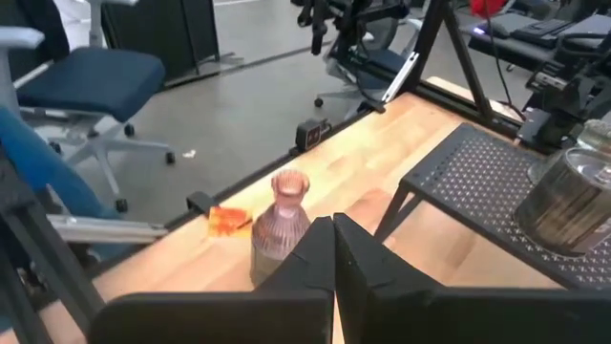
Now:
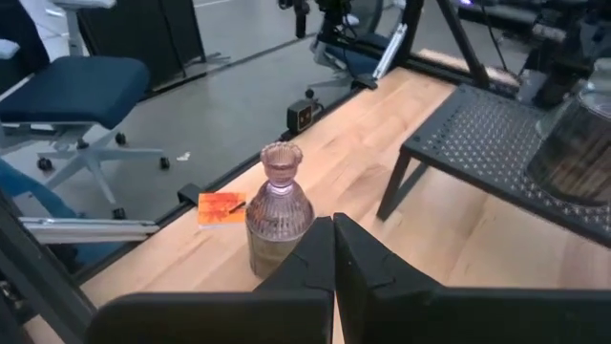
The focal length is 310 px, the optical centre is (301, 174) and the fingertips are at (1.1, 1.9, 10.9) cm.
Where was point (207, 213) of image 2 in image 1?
[216, 226]
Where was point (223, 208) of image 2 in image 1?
[232, 223]
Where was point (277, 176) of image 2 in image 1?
[285, 201]
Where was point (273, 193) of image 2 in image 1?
[280, 215]
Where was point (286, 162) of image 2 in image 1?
[294, 190]
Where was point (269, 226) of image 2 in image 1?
[273, 244]
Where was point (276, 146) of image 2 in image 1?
[286, 174]
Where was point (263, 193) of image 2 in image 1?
[271, 214]
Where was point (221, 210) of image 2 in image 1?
[230, 225]
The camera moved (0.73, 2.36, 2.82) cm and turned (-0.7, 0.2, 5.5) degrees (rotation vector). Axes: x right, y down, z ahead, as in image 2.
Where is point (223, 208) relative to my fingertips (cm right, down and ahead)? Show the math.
In image 1: (232, 223)
Lens distortion: small
Corrected for the turn = (232, 223) rotated by (0.7, -0.2, -5.5) degrees = (236, 226)
Shift in y = 226 - 208 = 18 px
Pixels from centre = 226 - 174 = 52 px
Depth = (focal length * move down - pixels from centre * move ahead) / shift = (310 * 2.36 - 52 * 2.82) / 18 = (731.6 - 146.64) / 18 = 584.96 / 18 = 32.5 cm
Right of the camera = (x - centre x) * depth / focal length = (223 - 301) * 32.5 / 310 = -8.2 cm
Down from the camera = (y - centre y) * depth / focal length = (208 - 174) * 32.5 / 310 = 3.6 cm
Offset = (right, down, depth) - fingertips = (-8.2, 3.6, 32.5) - (1.1, 1.9, 10.9) = (-9.3, 1.7, 21.6) cm
Would closing now pinch that exact spot? no
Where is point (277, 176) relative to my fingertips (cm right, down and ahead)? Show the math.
In image 1: (285, 201)
Lens distortion: small
Corrected for the turn = (285, 201) rotated by (0.7, -0.2, -5.5) degrees = (286, 199)
Shift in y = 199 - 176 = 23 px
Pixels from centre = 199 - 174 = 25 px
Depth = (focal length * move down - pixels from centre * move ahead) / shift = (310 * 2.36 - 25 * 2.82) / 23 = (731.6 - 70.5) / 23 = 661.1 / 23 = 28.7 cm
Right of the camera = (x - centre x) * depth / focal length = (277 - 301) * 28.7 / 310 = -2.2 cm
Down from the camera = (y - centre y) * depth / focal length = (176 - 174) * 28.7 / 310 = 0.2 cm
Offset = (right, down, depth) - fingertips = (-2.2, 0.2, 28.7) - (1.1, 1.9, 10.9) = (-3.3, -1.7, 17.8) cm
Would closing now pinch that exact spot? no
